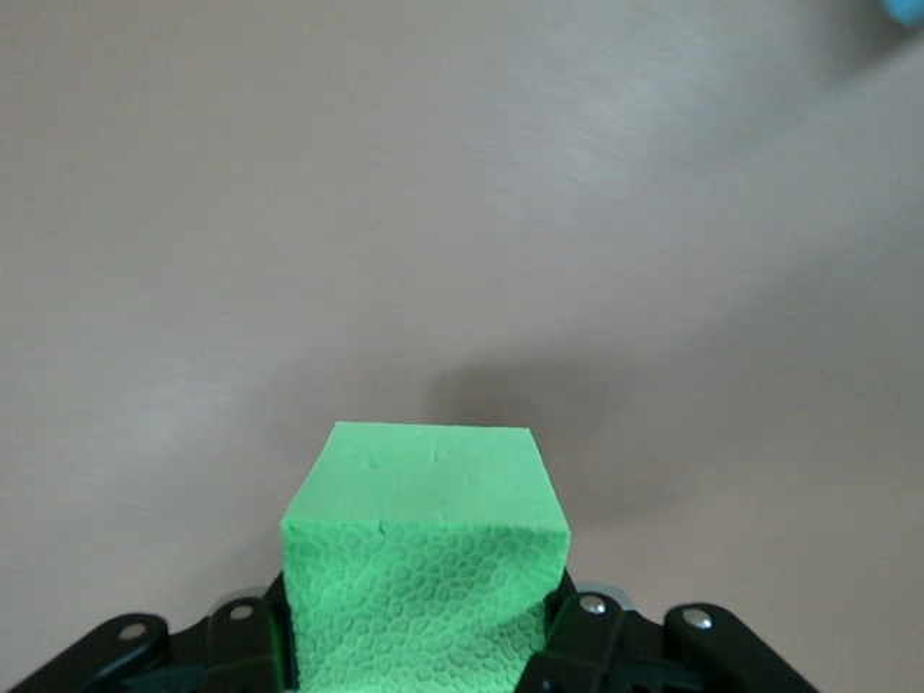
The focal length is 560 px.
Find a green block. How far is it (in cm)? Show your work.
Pixel: (425, 533)
Edge pixels: (285, 558), (565, 558)
Span in the image = 565 - 285 = 280 px
Physical span ≈ 5.9 cm
Distance = focal length × physical span / span in the image = 560 × 5.9 / 280 = 11.8 cm
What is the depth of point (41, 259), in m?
0.211
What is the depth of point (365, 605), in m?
0.119
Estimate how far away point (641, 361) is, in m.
0.205
